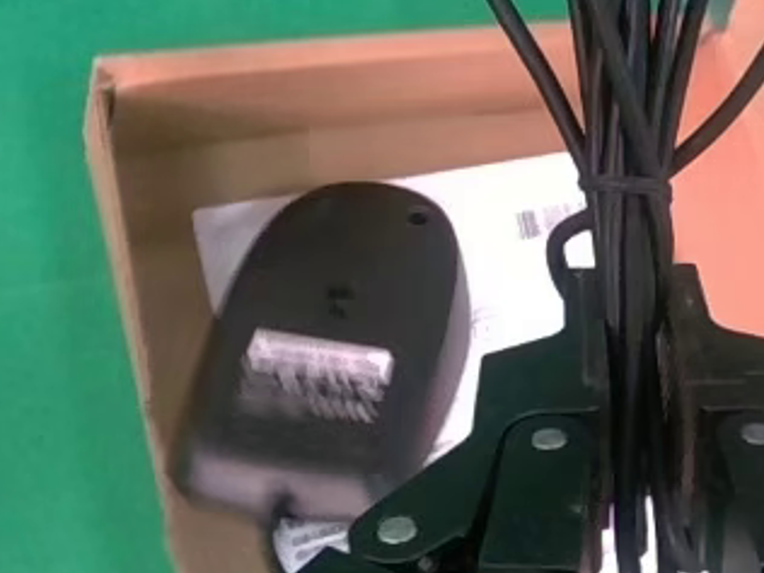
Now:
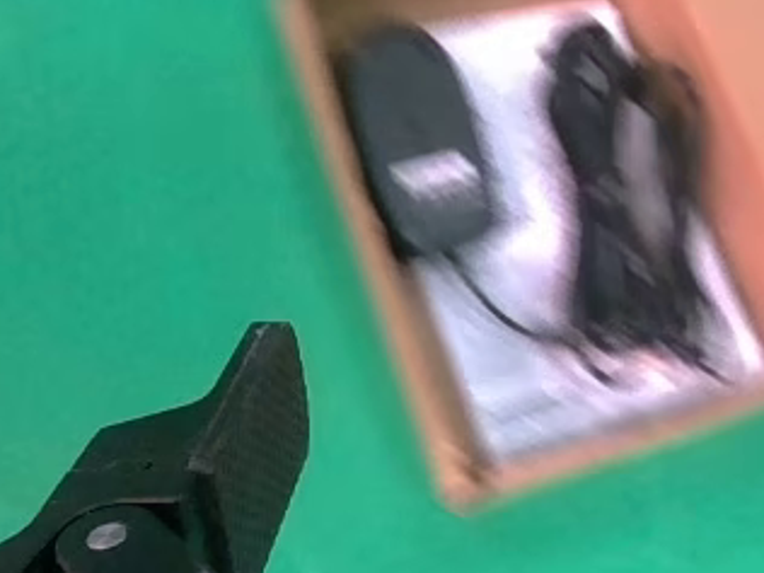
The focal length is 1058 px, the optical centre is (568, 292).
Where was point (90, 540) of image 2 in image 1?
on the gripper
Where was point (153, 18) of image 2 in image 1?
out of view
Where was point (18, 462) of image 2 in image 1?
out of view
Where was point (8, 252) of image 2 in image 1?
out of view
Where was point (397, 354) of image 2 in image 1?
out of view
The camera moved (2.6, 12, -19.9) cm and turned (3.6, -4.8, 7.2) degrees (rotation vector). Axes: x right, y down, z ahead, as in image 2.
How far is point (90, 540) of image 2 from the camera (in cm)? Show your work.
Same point in image 1: it moves with the camera, so can't triangulate
Estimated depth ≈ 9.9 cm
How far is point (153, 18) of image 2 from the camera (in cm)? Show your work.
Same point in image 1: out of view, so can't triangulate
Estimated depth ≈ 45.9 cm
